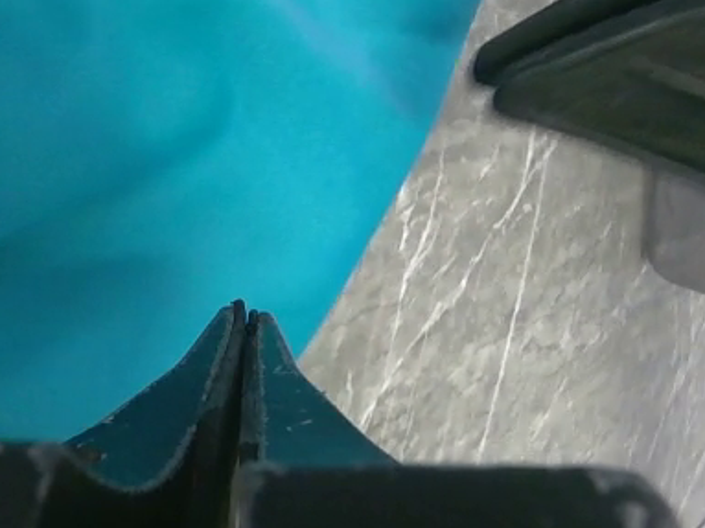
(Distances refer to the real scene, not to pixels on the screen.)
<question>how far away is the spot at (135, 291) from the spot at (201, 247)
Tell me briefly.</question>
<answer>Somewhere around 2.5 centimetres.</answer>
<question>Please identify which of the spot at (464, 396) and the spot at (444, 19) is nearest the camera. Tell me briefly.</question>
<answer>The spot at (444, 19).</answer>
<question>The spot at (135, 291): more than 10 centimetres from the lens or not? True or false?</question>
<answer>True.</answer>
